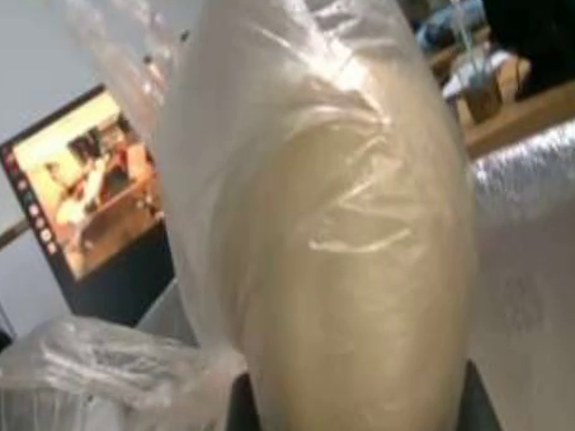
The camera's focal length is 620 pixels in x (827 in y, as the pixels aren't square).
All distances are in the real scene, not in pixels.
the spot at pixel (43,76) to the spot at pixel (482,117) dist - 2.50 m
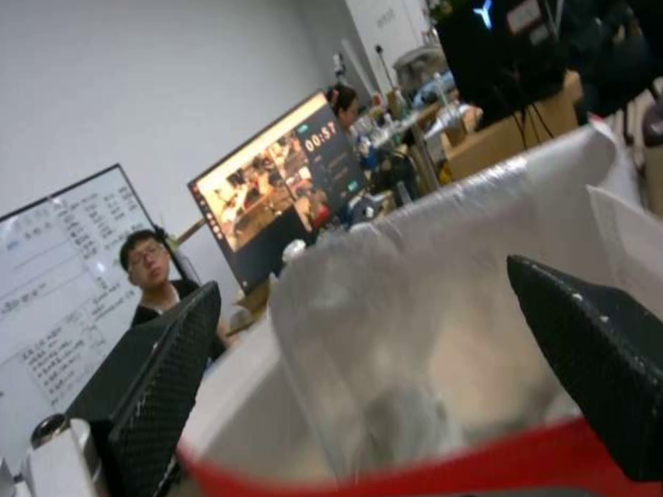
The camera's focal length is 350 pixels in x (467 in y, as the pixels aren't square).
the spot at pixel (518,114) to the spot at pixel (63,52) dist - 2.87 m
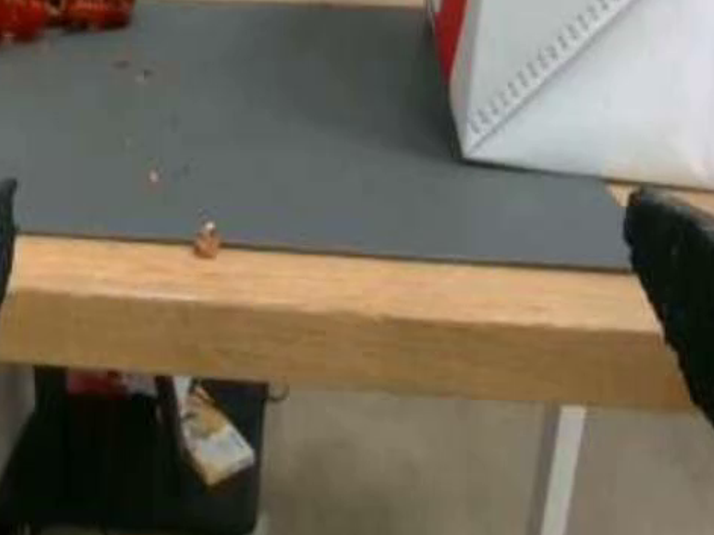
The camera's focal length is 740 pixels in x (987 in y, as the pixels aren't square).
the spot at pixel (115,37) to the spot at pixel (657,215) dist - 0.45 m
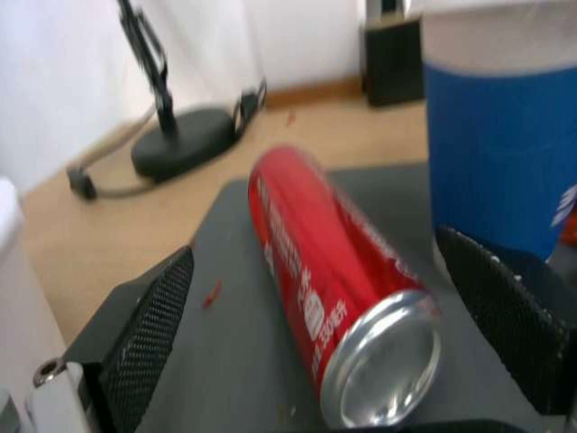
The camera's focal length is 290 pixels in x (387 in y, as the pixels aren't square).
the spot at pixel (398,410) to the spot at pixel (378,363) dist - 0.03 m
